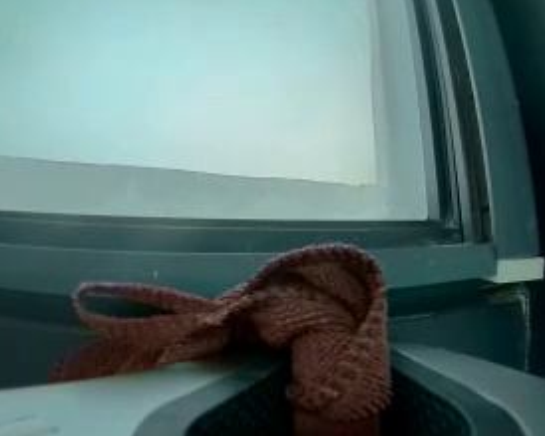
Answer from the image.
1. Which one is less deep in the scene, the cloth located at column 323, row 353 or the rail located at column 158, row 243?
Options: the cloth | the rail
the cloth
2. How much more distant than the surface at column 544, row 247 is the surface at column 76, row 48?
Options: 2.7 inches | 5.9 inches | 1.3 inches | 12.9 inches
2.7 inches
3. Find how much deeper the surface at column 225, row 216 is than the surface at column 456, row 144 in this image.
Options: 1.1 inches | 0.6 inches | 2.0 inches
2.0 inches
